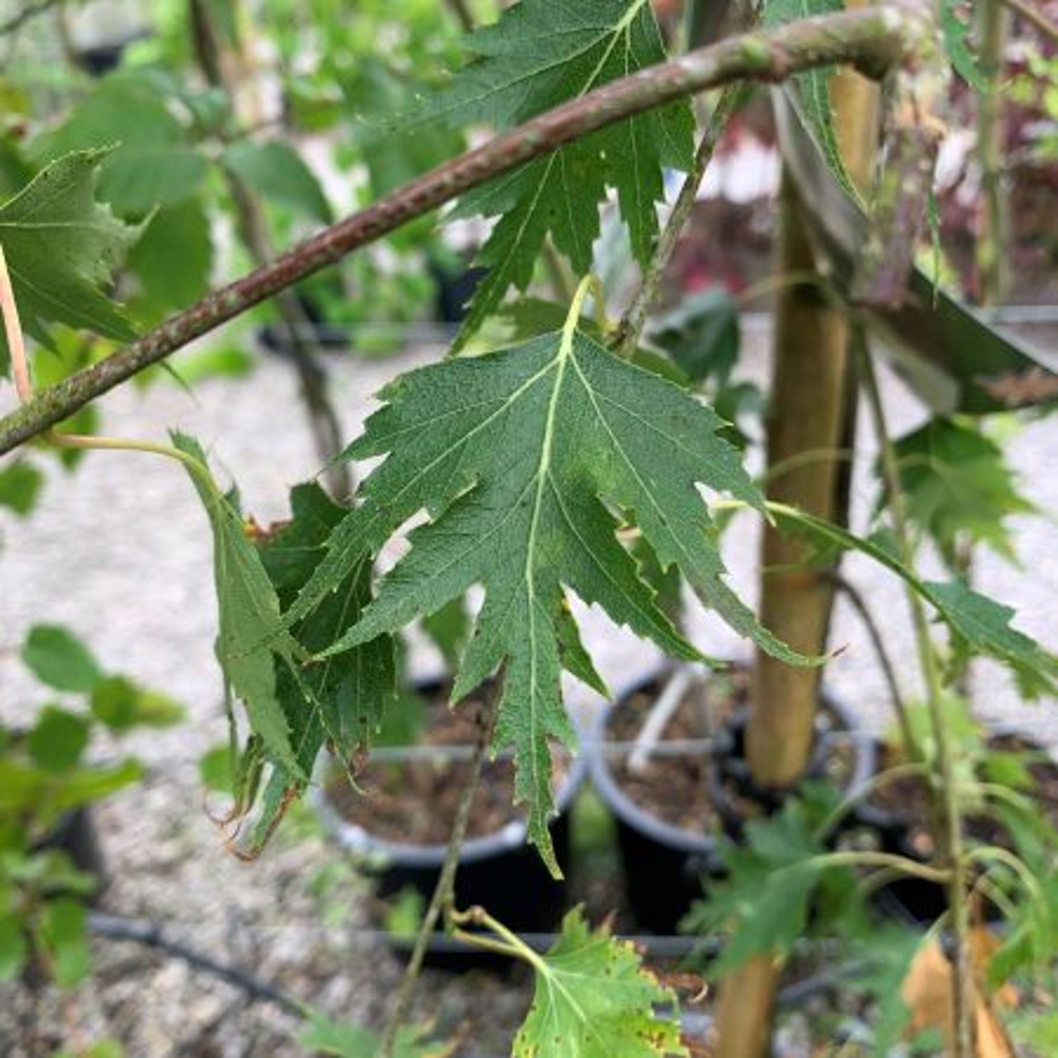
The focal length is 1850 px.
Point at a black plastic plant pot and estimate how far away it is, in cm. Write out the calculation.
Pixel: (478, 873)
Edges: (337, 842), (565, 882)
Span in pixels = sqrt((565 - 337)**2 + (882 - 842)**2) = 231 px
Actual span ~ 24.5 cm
Distance from the camera = focal length * actual span / span in pixels = 1850 * 24.5 / 231 = 196.2 cm
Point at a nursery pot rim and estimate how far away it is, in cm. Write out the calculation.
Pixel: (694, 835)
Edges: (593, 781), (875, 755)
Span in pixels = sqrt((875 - 593)**2 + (781 - 755)**2) = 283 px
Actual span ~ 29.6 cm
Distance from the camera = focal length * actual span / span in pixels = 1850 * 29.6 / 283 = 193.5 cm
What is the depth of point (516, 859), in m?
1.948
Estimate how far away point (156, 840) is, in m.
2.241
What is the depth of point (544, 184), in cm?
110.1
